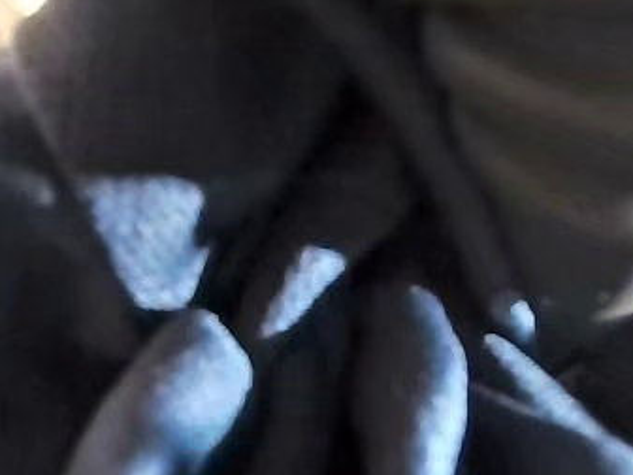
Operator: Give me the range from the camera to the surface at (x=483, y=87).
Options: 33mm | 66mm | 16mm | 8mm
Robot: 66mm
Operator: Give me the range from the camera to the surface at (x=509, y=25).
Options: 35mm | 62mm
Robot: 62mm
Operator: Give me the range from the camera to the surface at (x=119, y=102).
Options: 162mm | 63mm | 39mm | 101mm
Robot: 63mm
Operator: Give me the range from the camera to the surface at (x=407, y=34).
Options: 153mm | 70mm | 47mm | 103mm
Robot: 70mm
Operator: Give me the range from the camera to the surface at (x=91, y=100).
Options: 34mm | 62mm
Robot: 62mm
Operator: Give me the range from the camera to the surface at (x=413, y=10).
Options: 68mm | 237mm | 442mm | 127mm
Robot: 68mm
